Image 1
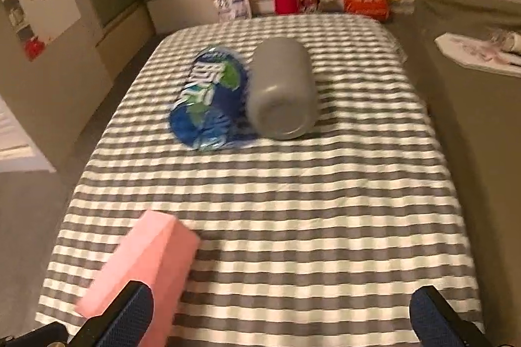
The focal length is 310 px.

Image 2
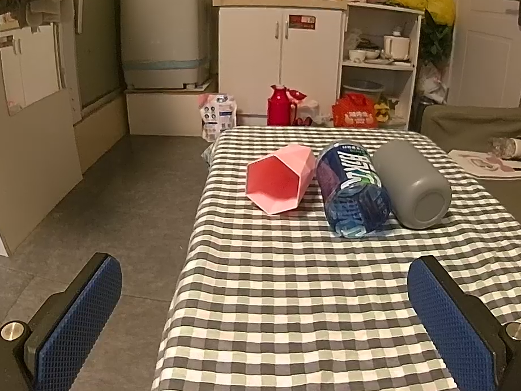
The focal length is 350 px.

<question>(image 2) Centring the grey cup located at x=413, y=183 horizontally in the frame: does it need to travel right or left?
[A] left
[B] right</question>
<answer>A</answer>
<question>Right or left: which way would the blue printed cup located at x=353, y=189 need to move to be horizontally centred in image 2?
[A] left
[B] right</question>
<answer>A</answer>
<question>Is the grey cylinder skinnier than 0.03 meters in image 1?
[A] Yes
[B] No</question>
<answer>B</answer>
